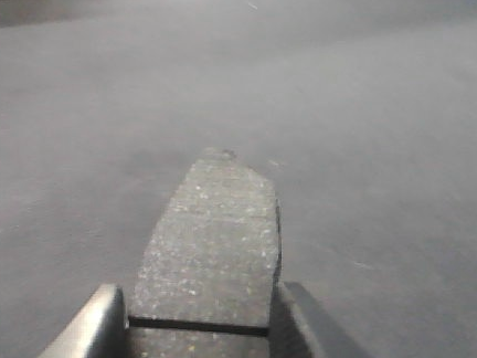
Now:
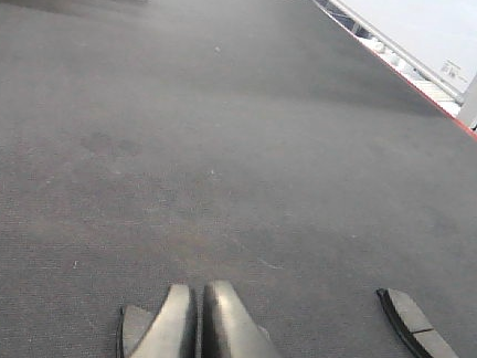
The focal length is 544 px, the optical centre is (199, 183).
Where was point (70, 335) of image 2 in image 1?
out of view
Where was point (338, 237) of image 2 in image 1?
[439, 205]
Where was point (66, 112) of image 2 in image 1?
[101, 136]
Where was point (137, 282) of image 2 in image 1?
hidden
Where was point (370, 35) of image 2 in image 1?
out of view
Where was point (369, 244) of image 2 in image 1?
out of view
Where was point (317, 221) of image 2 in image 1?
[409, 191]
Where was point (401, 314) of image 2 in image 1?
out of view
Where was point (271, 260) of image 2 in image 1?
[364, 258]
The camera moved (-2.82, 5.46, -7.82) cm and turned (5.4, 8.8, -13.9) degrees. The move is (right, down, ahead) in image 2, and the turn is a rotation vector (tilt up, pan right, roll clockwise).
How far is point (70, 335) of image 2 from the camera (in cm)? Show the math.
In image 1: out of view, so can't triangulate
Estimated depth ≈ 40.7 cm
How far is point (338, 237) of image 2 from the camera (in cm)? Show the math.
In image 1: (439, 205)
Lens distortion: small
Without the rotation = (439, 205) rotated by (-5.4, -8.8, 13.9) degrees = (330, 299)
Shift in y = 299 − 237 = 62 px
Pixels from centre = 299 − 183 = 116 px
Depth = (focal length × move down − pixels from centre × move ahead) ÷ shift = (544 × 5.46 − 116 × (-7.82)) ÷ 62 = (2970.24 − (-907.12)) ÷ 62 = 3877.36 ÷ 62 = 62.5 cm
